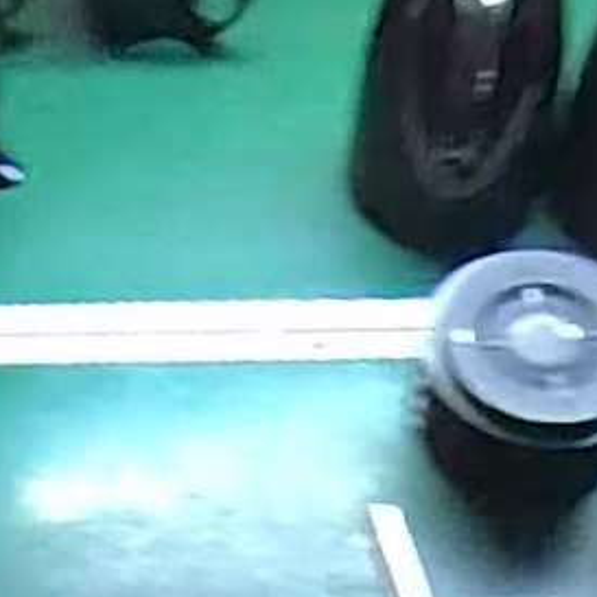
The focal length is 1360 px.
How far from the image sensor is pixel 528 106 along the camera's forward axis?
84.7cm

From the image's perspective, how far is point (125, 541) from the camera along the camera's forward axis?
73.8cm

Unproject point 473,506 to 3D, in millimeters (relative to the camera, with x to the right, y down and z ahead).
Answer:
(98, 117, 767)

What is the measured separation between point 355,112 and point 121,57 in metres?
0.179

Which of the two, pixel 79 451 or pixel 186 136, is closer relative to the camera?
pixel 79 451

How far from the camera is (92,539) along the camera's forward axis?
28.98 inches

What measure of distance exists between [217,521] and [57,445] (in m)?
0.107

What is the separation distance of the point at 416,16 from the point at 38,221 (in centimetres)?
29.8

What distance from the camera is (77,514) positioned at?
2.455 feet

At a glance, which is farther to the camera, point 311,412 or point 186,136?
point 186,136

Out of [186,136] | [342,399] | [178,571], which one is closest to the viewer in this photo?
[178,571]

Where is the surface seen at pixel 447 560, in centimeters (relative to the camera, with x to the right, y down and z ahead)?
(8.1, 14.4, 74.6)

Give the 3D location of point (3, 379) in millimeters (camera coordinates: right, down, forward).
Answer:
(-179, 49, 810)

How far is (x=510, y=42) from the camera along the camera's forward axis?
32.00 inches

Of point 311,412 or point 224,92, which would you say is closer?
point 311,412

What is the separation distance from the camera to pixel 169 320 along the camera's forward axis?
82.3cm

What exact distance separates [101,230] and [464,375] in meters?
0.330

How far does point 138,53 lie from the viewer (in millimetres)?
1009

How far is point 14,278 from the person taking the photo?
941 mm

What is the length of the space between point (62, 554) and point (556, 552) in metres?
0.270

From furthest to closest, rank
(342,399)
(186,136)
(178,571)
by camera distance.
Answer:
(186,136)
(342,399)
(178,571)

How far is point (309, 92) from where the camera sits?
98.4 cm

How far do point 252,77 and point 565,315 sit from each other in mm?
347
